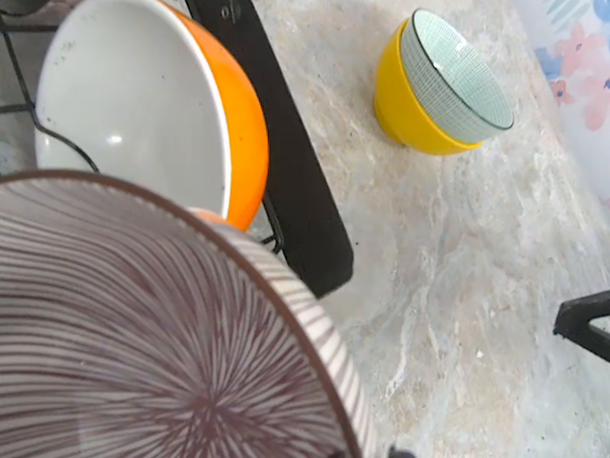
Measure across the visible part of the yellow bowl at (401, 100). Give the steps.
Real size ≈ 8.3 cm
Edge pixels: (382, 53), (441, 154)
Size in the image = √((441 − 382)² + (154 − 53)²) = 117 px
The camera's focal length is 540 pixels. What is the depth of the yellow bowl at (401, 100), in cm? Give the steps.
Distance from the camera = focal length × real size / size in the image = 540 × 8.3 / 117 = 38.3 cm
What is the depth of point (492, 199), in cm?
50.9
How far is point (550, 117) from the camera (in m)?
0.677
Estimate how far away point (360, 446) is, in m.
0.077
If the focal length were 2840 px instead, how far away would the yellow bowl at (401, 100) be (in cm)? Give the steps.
Distance from the camera = focal length × real size / size in the image = 2840 × 8.3 / 117 = 201.5 cm
